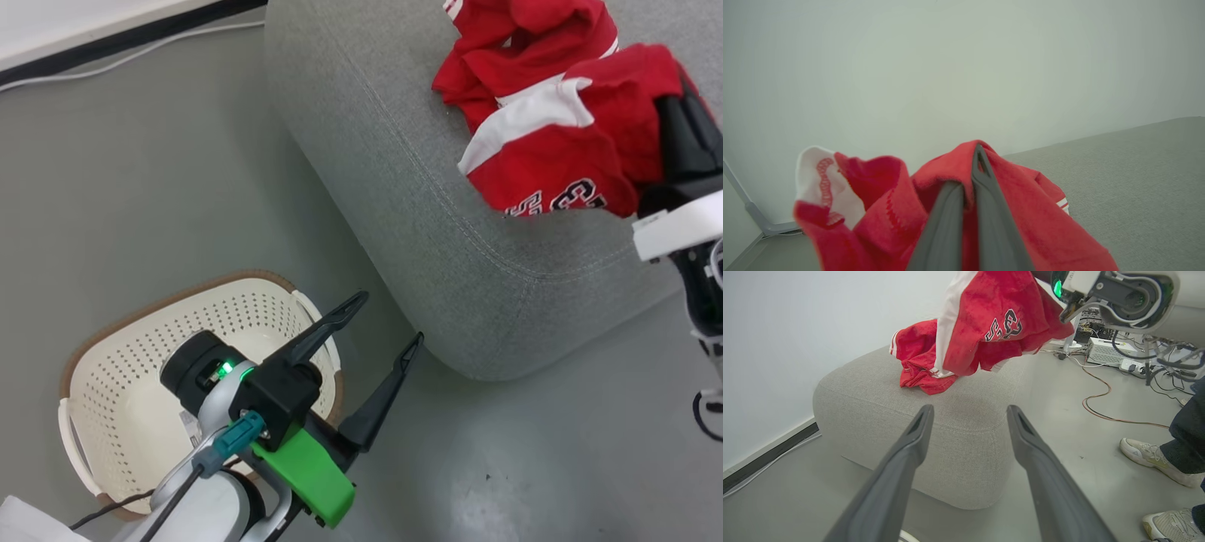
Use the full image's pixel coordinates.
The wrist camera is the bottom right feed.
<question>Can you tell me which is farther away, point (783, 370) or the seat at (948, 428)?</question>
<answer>Point (783, 370)</answer>
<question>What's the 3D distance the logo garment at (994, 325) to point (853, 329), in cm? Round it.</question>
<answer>~75 centimeters</answer>
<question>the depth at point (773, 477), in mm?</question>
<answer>~546 millimeters</answer>
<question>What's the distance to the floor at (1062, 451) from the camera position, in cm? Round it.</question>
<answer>~70 centimeters</answer>
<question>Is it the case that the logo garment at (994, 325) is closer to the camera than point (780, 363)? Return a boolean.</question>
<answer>True</answer>
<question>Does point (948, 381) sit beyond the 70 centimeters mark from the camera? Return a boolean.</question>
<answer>False</answer>
